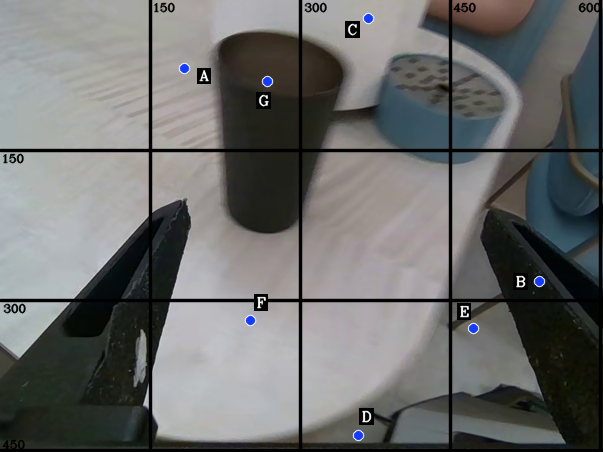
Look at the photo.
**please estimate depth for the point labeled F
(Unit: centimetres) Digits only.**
23.8

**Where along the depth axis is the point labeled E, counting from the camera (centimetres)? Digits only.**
119.5

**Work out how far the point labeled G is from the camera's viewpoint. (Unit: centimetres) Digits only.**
25.9

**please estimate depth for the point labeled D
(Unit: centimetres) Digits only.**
87.4

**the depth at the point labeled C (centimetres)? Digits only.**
34.0

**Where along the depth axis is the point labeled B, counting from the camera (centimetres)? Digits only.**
9.2

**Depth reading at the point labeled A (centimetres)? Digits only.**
44.0

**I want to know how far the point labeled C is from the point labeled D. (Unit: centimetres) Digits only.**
82.6

